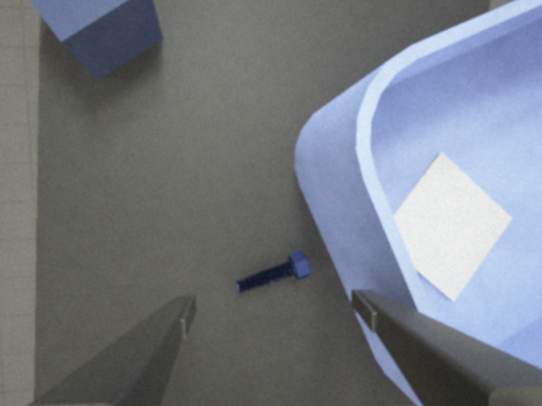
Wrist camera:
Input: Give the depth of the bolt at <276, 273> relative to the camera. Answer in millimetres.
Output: Approximately 188 mm.
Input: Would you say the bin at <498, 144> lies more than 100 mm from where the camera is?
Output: Yes.
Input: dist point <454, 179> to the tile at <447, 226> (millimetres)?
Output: Approximately 33 mm.
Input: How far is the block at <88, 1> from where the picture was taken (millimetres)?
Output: Approximately 128 mm.
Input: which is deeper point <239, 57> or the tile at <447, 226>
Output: The tile at <447, 226>.
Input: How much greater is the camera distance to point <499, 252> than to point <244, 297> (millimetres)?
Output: Approximately 37 mm.
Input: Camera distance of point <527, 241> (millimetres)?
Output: Approximately 238 mm.
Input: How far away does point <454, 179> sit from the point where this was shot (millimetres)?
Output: Approximately 219 mm.
